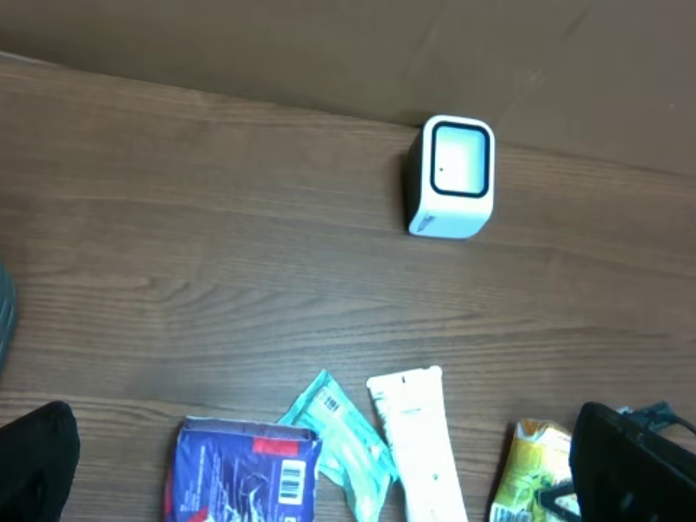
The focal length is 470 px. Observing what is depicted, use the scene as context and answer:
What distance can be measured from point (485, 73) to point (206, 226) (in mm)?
372

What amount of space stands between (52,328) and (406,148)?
46.3 cm

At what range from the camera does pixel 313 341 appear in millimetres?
499

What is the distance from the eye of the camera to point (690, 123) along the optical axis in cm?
64.3

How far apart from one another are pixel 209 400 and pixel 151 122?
13.08 inches

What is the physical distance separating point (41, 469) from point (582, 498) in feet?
0.322

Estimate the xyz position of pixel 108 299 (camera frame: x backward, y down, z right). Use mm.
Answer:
(-457, 39, -242)

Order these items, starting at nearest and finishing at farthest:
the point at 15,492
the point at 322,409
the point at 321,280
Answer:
1. the point at 15,492
2. the point at 322,409
3. the point at 321,280

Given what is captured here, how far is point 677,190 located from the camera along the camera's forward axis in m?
0.735

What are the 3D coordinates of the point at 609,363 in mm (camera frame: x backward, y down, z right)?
(-585, 123, 314)

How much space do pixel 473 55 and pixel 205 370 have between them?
0.453m

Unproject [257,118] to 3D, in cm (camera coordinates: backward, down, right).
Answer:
(-58.7, -18.0, -11.5)

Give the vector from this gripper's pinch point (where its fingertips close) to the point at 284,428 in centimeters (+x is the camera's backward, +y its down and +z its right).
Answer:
(-31.9, 11.5, -4.9)

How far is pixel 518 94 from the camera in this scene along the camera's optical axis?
1.965ft

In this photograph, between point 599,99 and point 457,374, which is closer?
point 457,374

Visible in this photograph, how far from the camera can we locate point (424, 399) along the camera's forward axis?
47.5cm

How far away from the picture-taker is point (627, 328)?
61.2 centimetres

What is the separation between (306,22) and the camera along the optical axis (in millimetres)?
507

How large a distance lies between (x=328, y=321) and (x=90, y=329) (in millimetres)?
240

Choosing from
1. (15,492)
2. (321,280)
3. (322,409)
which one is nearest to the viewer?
(15,492)

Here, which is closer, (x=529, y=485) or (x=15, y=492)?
(x=15, y=492)

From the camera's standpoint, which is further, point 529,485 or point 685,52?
point 685,52

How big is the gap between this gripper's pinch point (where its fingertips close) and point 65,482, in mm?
50

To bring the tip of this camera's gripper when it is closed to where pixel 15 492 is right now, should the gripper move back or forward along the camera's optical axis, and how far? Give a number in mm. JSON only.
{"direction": "back", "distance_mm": 21}

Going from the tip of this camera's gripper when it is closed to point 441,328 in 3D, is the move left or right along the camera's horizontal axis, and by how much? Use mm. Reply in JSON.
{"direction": "right", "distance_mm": 112}

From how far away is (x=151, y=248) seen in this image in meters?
0.489

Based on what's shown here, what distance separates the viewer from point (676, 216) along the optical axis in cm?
71.2
